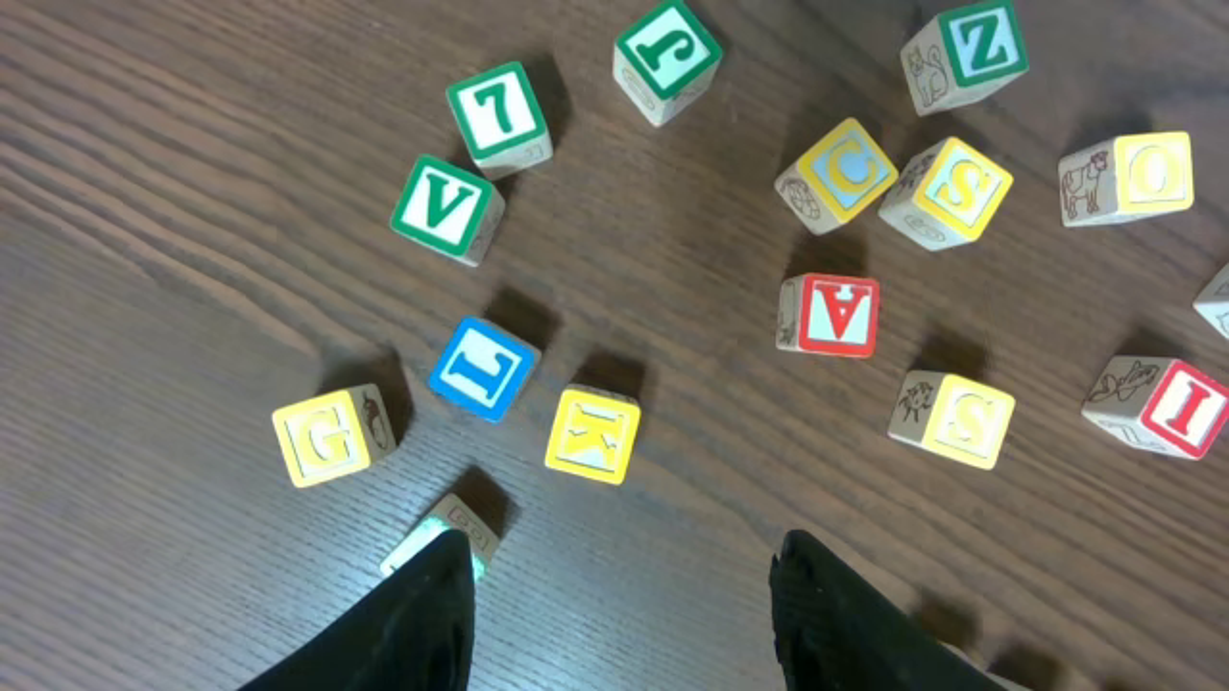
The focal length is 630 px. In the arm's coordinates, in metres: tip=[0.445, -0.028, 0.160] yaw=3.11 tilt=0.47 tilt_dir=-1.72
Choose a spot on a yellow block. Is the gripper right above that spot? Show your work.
Yellow block: pixel (596, 415)
Going straight down, the gripper lands at: (595, 442)
Error right in the image ≈ 0.000 m
Error up in the image ≈ 0.010 m
Image right, in the arm's axes = (cos(yaw), sin(yaw)) = (cos(3.11), sin(3.11)) = (-1.000, 0.032)
Image up, in the arm's axes = (-sin(yaw), cos(yaw)) = (-0.032, -1.000)
Move = error right * image right + error up * image up = 0.000 * (-1.000, 0.032) + 0.010 * (-0.032, -1.000) = (0.000, -0.010) m
Goal = tip + move = (0.445, -0.028) + (0.000, -0.010) = (0.445, -0.038) m
Length of the move = sqrt(0.000^2 + (-0.010)^2) = 0.010 m
Lined up (within 0.02 m)? 0.010 < 0.02, so yes
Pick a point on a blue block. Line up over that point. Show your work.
Blue block: pixel (488, 361)
Going straight down, the gripper lands at: (595, 442)
Error right in the image ≈ -0.039 m
Error up in the image ≈ 0.030 m
Image right, in the arm's axes = (cos(yaw), sin(yaw)) = (cos(3.11), sin(3.11)) = (-1.000, 0.032)
Image up, in the arm's axes = (-sin(yaw), cos(yaw)) = (-0.032, -1.000)
Move = error right * image right + error up * image up = -0.039 * (-1.000, 0.032) + 0.030 * (-0.032, -1.000) = (0.038, -0.031) m
Goal = tip + move = (0.445, -0.028) + (0.038, -0.031) = (0.483, -0.059) m
Length of the move = sqrt(0.038^2 + (-0.031)^2) = 0.049 m
Lined up before the move (within 0.02 m)? 0.049 >= 0.02, so no
